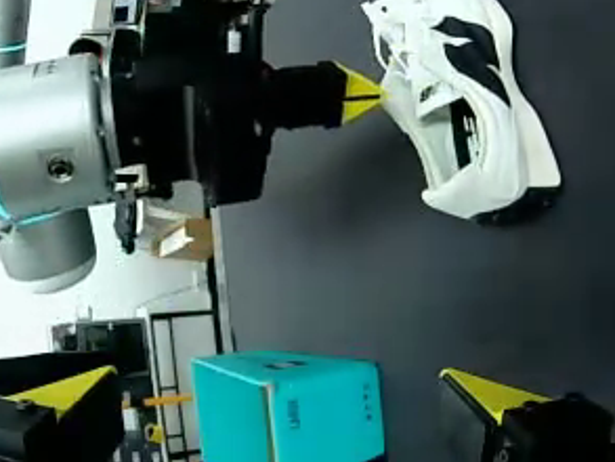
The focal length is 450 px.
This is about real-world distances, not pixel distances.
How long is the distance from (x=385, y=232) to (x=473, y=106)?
249 mm

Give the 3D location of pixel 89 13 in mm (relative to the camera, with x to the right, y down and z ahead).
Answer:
(-1928, -1931, 3263)

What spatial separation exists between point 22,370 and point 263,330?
5.762 feet

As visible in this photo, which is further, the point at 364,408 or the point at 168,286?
the point at 168,286

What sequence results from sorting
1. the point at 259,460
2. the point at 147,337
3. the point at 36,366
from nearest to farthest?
the point at 259,460
the point at 36,366
the point at 147,337

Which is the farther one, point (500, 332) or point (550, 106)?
point (500, 332)

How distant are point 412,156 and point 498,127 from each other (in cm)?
18.3

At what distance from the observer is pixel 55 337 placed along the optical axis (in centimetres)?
249.1

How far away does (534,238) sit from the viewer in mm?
359

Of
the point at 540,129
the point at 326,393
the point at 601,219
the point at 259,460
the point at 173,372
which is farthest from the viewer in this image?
the point at 173,372

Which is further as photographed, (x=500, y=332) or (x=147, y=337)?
(x=147, y=337)

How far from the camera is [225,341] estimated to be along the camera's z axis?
337.3cm

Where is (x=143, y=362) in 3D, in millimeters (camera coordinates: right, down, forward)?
(-1038, 854, 2627)

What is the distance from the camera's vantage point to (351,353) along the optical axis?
2.023 feet

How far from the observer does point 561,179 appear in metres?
0.33

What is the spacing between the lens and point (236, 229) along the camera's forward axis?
1.03 metres

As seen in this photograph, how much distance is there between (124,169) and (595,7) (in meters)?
0.38

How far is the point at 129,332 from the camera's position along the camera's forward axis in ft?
8.66

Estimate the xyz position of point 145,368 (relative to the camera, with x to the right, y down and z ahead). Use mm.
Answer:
(-1024, 895, 2623)

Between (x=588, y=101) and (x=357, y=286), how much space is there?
1.276 feet

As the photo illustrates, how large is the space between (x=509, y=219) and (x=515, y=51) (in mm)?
157

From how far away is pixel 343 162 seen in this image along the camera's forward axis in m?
0.63

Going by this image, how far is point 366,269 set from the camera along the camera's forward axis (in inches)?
23.16
